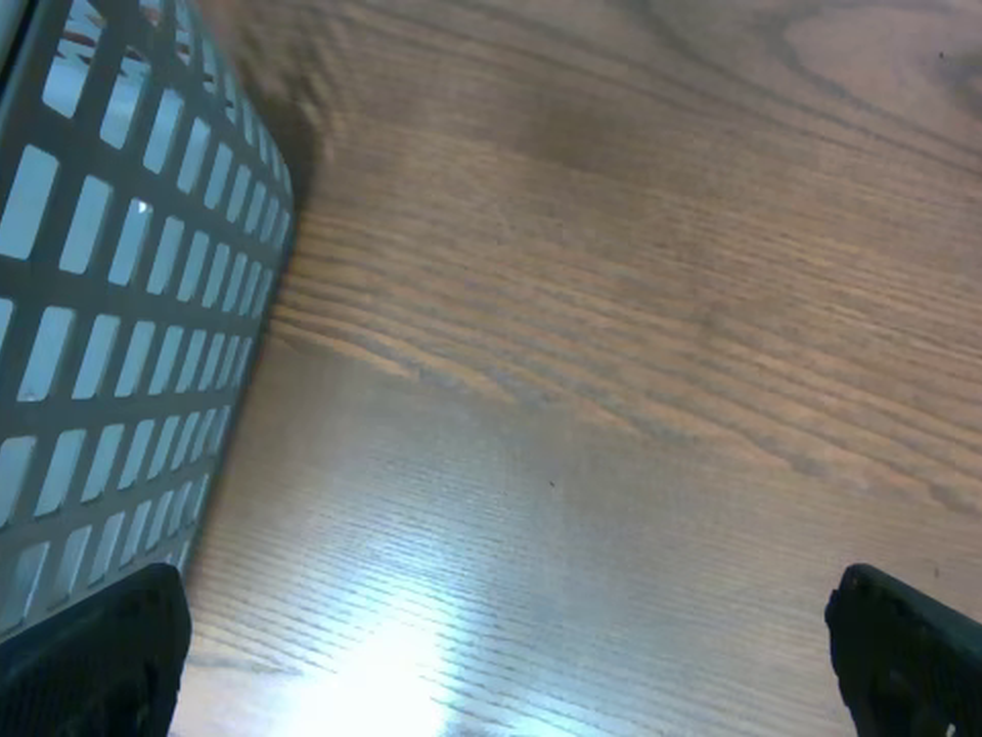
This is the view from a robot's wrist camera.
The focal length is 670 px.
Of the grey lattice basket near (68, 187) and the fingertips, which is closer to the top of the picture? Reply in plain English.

The grey lattice basket near (68, 187) is closer to the top edge than the fingertips.

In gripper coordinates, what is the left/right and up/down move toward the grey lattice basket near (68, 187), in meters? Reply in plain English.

The in-plane displacement from the gripper axis to the grey lattice basket near (68, 187) amounts to 0.111 meters to the left and 0.040 meters up.

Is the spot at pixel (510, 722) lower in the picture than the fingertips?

Yes.

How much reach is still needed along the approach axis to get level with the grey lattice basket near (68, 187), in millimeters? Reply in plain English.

Counting only the direction the gripper points, the grey lattice basket near (68, 187) is ahead of the jaw tips by 103 millimeters.

